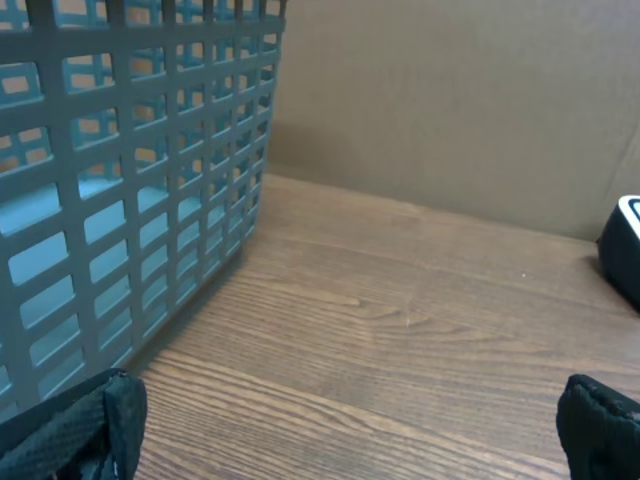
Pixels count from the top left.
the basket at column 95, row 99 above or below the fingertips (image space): above
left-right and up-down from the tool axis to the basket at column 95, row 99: left: 0.105m, up: 0.047m
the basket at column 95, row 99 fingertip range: 0.162m
